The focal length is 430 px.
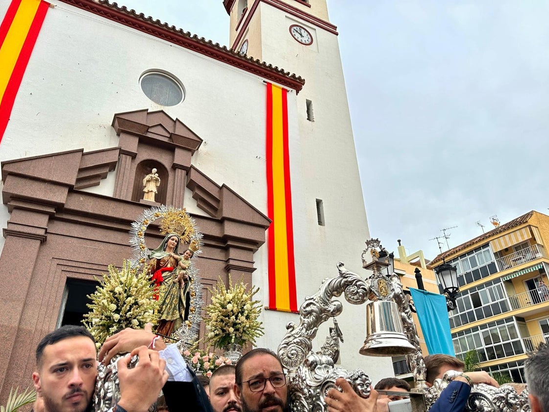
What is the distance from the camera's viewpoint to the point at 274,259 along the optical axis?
28.4ft

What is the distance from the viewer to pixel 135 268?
6.48 meters

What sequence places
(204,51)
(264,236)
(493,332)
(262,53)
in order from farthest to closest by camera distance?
(493,332), (262,53), (204,51), (264,236)

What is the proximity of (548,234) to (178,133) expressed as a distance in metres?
22.7

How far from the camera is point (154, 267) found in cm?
638

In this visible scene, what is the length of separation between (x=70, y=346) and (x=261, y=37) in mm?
13207

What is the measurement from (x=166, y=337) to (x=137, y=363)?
186 inches

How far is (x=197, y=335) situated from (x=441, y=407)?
5.22 metres

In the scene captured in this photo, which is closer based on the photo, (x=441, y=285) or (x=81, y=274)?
(x=81, y=274)

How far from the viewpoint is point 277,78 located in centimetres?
1174

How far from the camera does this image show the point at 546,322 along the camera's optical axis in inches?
875

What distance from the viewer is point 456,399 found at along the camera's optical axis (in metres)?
2.11

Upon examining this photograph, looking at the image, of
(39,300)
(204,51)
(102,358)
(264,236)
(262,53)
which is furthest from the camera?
(262,53)

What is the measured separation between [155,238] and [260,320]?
2.37 metres

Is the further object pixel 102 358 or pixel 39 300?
pixel 39 300

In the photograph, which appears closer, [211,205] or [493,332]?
[211,205]

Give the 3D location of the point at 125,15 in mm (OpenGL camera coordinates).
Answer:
(-3499, 4464, -10089)

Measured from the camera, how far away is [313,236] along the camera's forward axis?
10362 millimetres

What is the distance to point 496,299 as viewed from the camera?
24.2 metres

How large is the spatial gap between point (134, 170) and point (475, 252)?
23331 millimetres

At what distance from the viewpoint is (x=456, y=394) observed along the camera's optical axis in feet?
6.94

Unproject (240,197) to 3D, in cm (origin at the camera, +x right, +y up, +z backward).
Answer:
(-68, 17, -876)

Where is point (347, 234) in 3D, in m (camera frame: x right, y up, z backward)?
(1.84, -0.71, -10.94)
